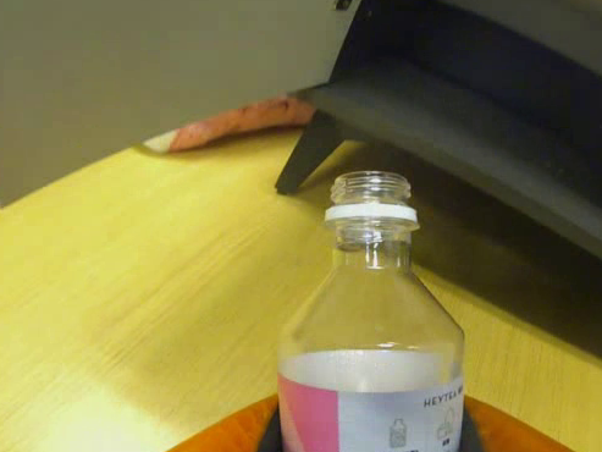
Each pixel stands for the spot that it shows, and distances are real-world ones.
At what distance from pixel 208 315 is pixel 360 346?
12.2 centimetres

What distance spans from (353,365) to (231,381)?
0.329 ft

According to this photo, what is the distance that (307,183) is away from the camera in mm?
303

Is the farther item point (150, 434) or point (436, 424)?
point (150, 434)

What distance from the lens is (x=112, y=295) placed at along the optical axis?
19.8cm

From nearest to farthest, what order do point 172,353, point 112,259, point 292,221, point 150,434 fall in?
1. point 150,434
2. point 172,353
3. point 112,259
4. point 292,221

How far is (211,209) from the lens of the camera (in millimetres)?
265

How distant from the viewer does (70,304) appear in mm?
186

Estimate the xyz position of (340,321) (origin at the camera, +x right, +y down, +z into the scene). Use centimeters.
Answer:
(1.1, 3.1, 10.7)

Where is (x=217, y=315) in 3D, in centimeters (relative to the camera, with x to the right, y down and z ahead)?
(-4.6, 5.4, 20.3)

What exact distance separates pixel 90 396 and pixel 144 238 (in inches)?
4.50

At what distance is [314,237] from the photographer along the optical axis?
0.856 ft

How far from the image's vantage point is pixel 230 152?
0.32 m

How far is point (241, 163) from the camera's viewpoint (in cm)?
31.1

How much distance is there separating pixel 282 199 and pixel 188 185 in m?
0.07

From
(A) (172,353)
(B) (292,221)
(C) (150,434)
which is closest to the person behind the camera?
(C) (150,434)

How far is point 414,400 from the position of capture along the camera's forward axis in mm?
93

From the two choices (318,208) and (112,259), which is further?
(318,208)

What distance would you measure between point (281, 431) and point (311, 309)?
4.9cm

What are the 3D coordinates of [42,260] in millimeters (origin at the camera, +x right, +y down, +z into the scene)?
(-163, 21, 203)

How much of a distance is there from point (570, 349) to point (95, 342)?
11.93 inches

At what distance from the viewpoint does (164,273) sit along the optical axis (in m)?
0.22
